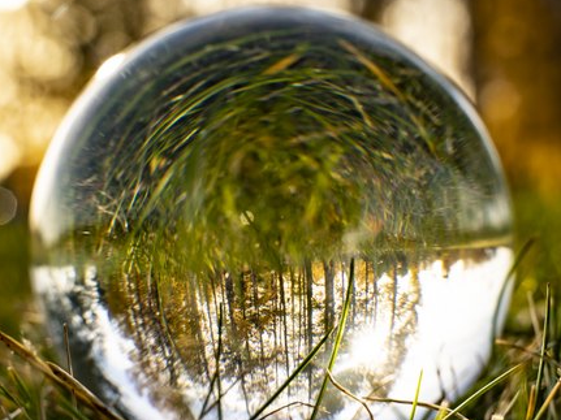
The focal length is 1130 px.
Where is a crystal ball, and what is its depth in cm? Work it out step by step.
Position in the image: (273, 239)
Edges: (33, 195), (505, 280)
Apparent size = sqrt((505 - 33)**2 + (280 - 195)**2) = 480 px
Physical size ~ 8.0 cm
Distance from the camera = focal length * physical size / apparent size = 1130 * 8.0 / 480 = 18.8 cm
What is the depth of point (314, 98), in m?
0.19
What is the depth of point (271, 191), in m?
0.19
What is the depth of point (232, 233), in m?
0.19
